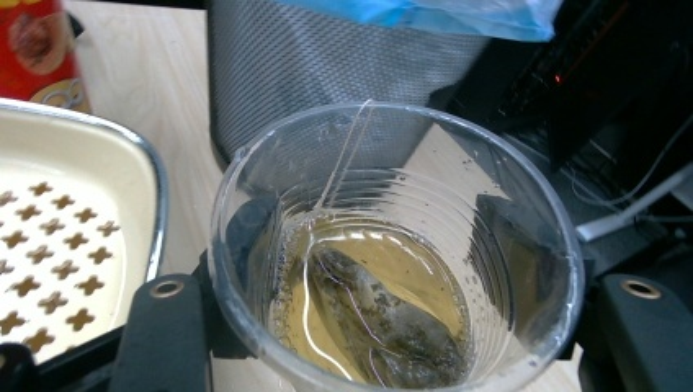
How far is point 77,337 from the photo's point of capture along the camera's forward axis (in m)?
0.116

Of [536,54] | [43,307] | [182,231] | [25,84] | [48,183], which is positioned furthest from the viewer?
[536,54]

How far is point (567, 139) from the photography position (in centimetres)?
156.8

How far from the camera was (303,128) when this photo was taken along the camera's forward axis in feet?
0.391

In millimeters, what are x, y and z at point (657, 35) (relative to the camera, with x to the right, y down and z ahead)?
(1122, -578, 1272)

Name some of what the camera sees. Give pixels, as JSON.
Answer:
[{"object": "cup", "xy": [397, 245]}]

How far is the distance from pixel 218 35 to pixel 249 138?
7.7cm

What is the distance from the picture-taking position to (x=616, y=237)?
154.9cm

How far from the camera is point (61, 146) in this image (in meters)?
0.149

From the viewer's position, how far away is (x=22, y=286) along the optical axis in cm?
12.1

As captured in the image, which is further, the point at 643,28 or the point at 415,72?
the point at 643,28

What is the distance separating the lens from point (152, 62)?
0.393 meters

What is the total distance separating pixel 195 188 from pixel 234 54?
115 millimetres

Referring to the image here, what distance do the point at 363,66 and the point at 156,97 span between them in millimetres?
249

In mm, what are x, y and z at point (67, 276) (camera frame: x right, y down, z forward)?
(-101, 29, 127)

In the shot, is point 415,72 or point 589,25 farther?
point 589,25

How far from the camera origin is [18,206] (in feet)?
0.452

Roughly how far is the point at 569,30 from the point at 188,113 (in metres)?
1.888
